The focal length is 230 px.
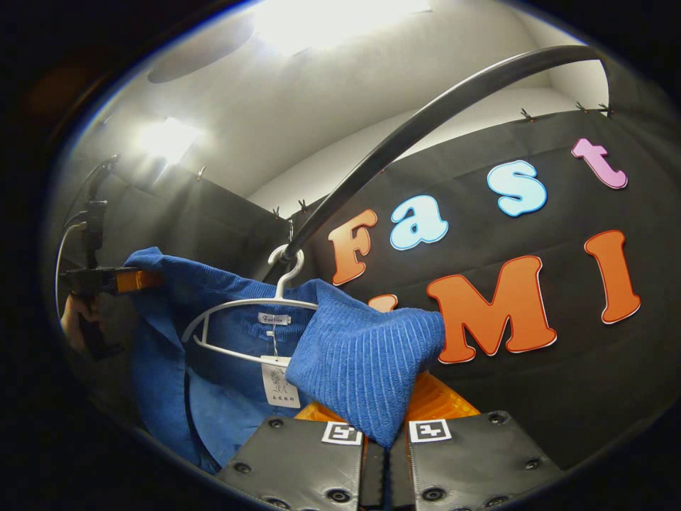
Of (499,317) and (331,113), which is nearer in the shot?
(499,317)

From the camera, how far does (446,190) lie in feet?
2.53

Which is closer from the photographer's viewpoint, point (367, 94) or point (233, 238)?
point (233, 238)

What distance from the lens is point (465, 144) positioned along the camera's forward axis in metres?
0.77

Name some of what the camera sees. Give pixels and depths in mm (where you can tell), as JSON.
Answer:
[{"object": "rail", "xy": [422, 124], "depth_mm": 125}, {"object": "white tag", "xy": [279, 388]}, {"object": "hanger hook", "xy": [284, 280]}]

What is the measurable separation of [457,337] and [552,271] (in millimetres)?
371

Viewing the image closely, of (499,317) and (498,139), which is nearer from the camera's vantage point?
(499,317)

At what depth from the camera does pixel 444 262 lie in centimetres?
68.7

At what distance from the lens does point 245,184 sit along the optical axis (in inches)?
95.03

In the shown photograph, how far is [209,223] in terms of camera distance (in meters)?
1.02

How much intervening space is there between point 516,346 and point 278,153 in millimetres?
2537

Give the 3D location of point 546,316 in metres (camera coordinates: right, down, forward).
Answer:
(0.550, 0.191, 0.404)

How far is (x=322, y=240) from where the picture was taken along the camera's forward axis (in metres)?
1.13

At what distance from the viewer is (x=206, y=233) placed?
1.00m

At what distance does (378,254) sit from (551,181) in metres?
0.74

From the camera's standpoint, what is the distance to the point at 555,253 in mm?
430

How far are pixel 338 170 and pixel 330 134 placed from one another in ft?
1.90

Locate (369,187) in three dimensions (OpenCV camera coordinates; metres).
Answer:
(0.137, -0.388, 1.077)
